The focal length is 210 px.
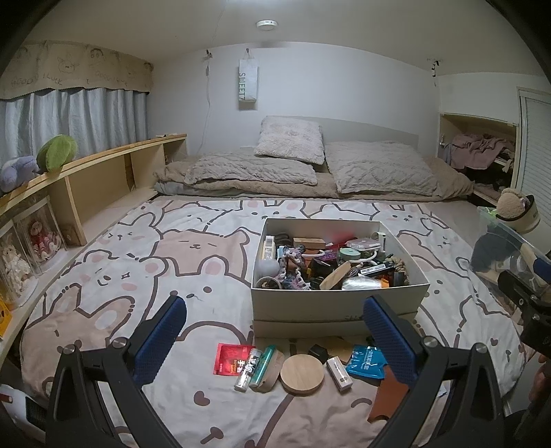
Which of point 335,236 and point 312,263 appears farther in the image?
point 335,236

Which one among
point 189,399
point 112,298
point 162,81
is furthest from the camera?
point 162,81

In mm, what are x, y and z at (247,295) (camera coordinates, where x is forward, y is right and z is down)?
(448, -57, 129)

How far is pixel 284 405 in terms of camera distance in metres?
0.227

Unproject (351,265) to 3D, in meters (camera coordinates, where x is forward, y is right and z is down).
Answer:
(0.430, 0.168, 0.063)

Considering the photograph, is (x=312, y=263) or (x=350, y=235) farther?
(x=350, y=235)

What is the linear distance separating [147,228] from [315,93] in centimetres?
125.3

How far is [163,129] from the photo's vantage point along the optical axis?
1.252m

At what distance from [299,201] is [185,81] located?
1.175 m

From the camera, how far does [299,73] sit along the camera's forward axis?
1066mm

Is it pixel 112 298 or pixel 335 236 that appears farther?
pixel 335 236

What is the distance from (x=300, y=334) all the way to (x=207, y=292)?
22.7 centimetres

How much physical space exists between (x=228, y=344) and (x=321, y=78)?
1484mm

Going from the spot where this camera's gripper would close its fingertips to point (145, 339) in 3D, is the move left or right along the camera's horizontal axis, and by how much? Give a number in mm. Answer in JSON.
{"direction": "left", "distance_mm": 53}

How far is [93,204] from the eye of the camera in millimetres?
754

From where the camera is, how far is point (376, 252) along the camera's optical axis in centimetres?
45.3

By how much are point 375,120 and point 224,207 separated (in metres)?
1.198

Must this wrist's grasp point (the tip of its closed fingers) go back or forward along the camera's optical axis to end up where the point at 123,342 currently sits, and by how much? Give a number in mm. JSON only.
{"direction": "back", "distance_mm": 68}

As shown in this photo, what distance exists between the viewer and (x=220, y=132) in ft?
4.209

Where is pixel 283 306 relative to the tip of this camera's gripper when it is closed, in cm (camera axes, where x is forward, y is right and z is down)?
(17.8, 1.5, 7.2)

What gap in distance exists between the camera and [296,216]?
2.626 ft

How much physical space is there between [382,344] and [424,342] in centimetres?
2.5

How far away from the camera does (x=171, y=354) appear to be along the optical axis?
11.42 inches

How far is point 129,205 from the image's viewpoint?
0.844 m

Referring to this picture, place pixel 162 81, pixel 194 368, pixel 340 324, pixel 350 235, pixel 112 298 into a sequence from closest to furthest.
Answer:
pixel 194 368 → pixel 340 324 → pixel 112 298 → pixel 350 235 → pixel 162 81

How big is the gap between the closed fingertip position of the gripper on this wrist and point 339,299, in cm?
20.3

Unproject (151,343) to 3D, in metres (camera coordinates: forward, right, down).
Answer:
(0.069, -0.051, 0.044)
